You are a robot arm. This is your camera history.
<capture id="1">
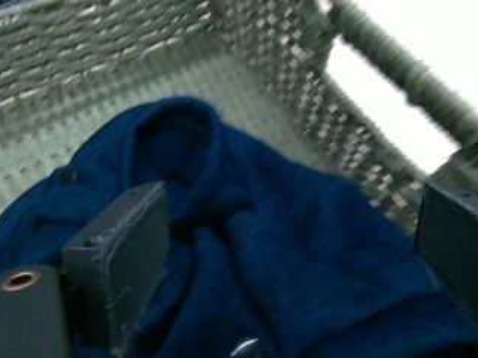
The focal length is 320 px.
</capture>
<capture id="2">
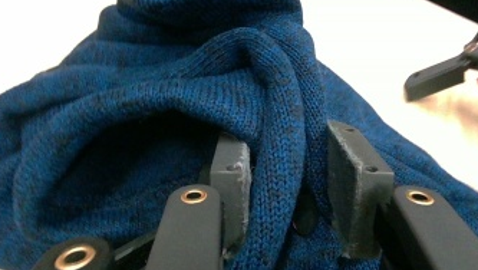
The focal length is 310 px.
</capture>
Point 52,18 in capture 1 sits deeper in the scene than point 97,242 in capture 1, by 165 millimeters.
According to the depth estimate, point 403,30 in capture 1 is 301 millimeters from the camera.
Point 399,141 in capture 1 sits 245 millimeters from the camera.
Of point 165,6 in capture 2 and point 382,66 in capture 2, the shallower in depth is point 165,6 in capture 2.
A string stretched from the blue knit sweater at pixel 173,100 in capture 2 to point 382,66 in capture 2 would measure 204 millimeters.
